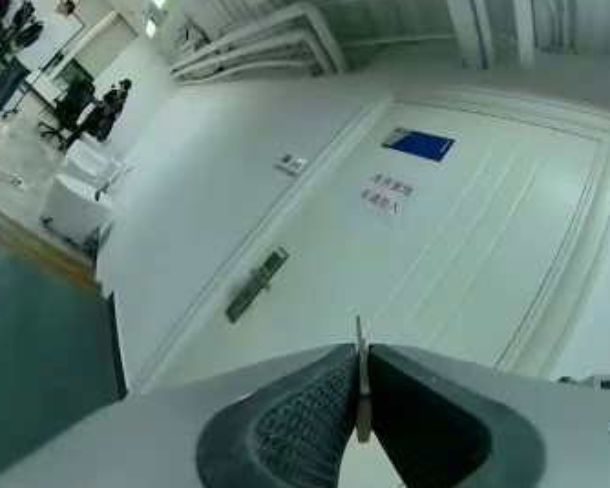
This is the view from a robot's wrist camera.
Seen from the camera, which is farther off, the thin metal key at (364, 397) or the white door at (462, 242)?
I think the white door.

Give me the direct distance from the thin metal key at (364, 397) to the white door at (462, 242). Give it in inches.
~28.1 inches

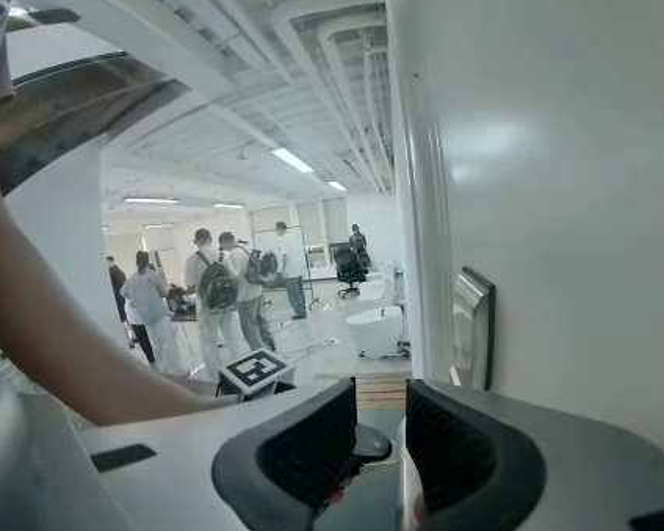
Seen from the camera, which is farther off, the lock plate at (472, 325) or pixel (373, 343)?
I think pixel (373, 343).

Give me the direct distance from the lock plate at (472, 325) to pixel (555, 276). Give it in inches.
~3.6 inches

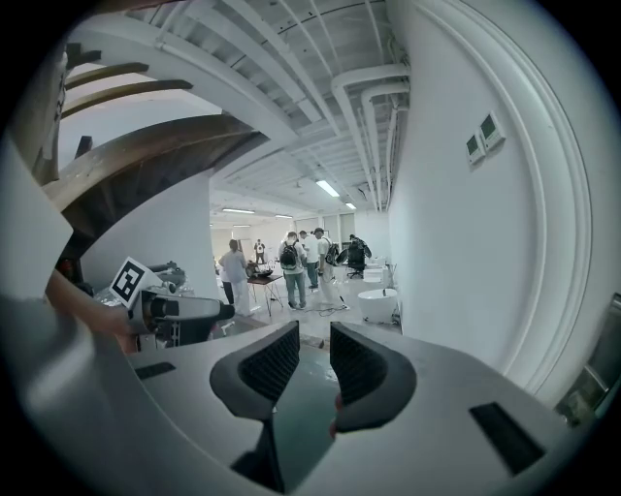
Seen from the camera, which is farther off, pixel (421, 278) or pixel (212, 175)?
I think pixel (212, 175).

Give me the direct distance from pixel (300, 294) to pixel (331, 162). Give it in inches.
~105.7 inches

